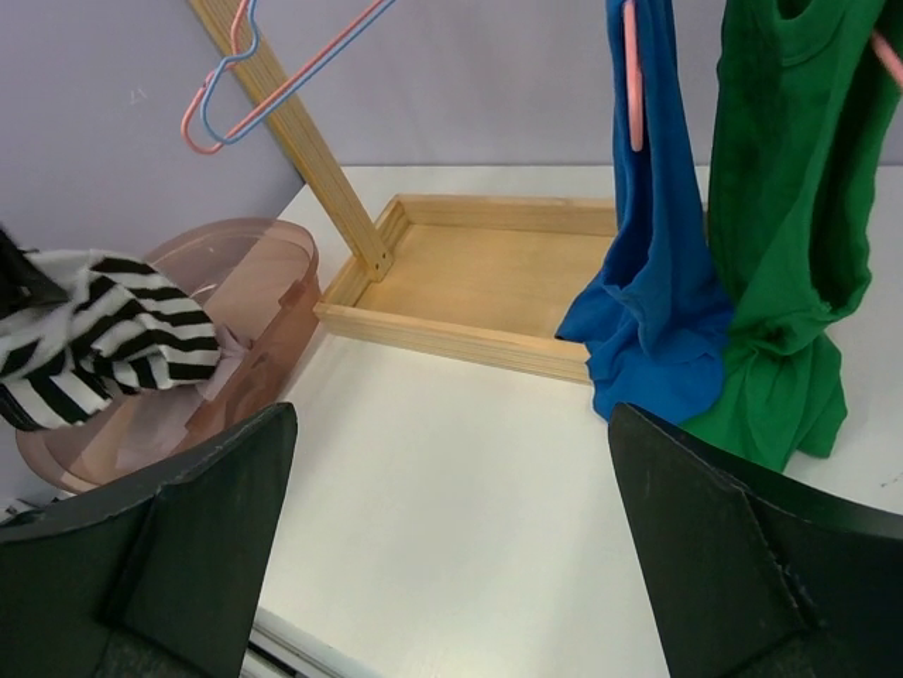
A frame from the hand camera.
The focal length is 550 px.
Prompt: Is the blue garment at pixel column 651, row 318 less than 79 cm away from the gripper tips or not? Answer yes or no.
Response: Yes

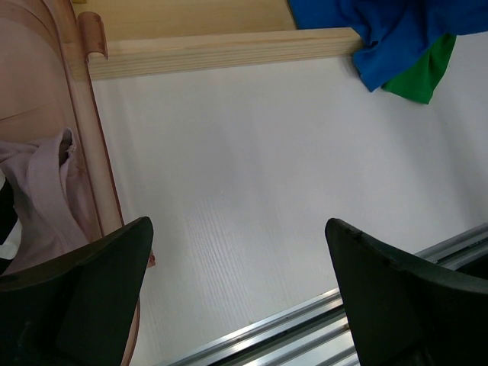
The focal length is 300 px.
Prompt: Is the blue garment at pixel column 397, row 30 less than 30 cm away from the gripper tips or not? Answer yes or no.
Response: No

